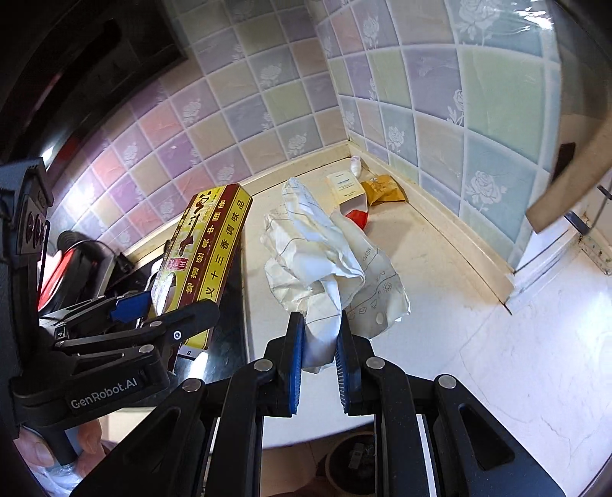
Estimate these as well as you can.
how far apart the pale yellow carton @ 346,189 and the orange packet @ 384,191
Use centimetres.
7.5
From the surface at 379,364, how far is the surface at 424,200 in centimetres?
35.9
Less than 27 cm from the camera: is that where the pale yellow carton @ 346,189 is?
no
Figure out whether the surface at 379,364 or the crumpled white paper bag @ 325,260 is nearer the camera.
surface at 379,364
